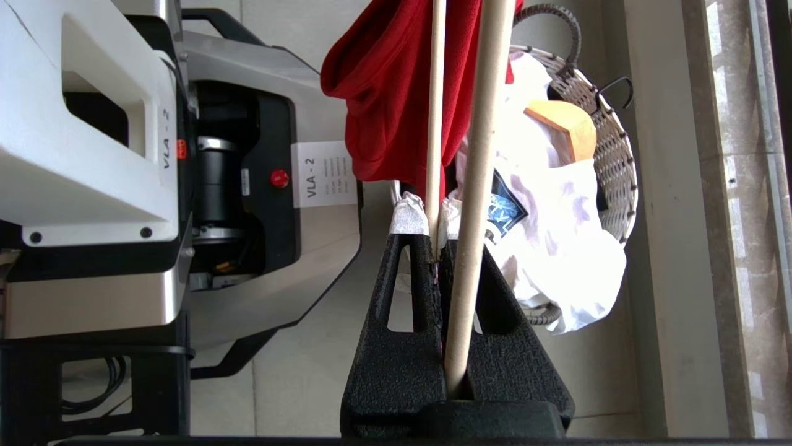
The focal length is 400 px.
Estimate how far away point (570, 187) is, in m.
0.565
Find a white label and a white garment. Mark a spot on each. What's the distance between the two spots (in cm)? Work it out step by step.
White label: pixel (325, 188), depth: about 63.2 cm
White garment: pixel (559, 257), depth: about 54.3 cm
Offset in the image plane: about 34.7 cm
Depth offset = 63.2 - 54.3 = 8.9 cm
Distance = sqrt(offset in the image plane^2 + depth offset^2) = sqrt(34.7^2 + 8.9^2) = 35.8 cm
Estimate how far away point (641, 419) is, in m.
0.914
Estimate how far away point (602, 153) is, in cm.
62.6
